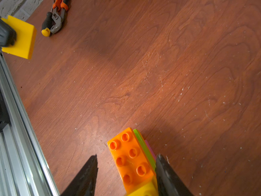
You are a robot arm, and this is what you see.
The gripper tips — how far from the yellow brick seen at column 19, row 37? Looks like 18.3 centimeters.
